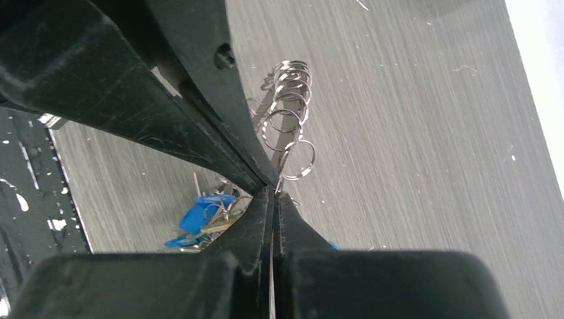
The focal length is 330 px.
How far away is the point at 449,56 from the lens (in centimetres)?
49.1

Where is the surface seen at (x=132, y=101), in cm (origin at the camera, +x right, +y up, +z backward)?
(-3.8, 1.5, -8.2)

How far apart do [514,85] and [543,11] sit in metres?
0.134

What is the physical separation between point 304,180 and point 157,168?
15.3 cm

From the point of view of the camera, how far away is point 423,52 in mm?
466

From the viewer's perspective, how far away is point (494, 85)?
0.531 m

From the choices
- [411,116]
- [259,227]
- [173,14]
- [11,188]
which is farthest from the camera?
[411,116]

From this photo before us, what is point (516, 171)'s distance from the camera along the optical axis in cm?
53.3

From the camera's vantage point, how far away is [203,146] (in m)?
0.113

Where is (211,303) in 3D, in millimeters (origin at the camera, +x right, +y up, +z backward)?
(-7, -15, -34)

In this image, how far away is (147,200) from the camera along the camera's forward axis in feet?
0.961

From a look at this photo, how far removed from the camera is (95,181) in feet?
0.907

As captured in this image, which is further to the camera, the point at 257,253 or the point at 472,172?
the point at 472,172

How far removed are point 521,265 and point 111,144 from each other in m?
0.600

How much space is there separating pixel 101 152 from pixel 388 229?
12.88 inches

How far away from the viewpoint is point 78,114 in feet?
0.235

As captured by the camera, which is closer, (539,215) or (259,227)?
(259,227)

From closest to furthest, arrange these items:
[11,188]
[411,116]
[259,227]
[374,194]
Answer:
[259,227], [11,188], [374,194], [411,116]

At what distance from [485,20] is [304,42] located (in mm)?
358

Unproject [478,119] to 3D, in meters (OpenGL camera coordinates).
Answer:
(0.301, 0.062, -0.504)

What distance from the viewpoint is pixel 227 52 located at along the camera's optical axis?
0.324 ft

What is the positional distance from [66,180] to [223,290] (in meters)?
0.287

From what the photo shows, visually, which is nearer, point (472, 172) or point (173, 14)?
point (173, 14)
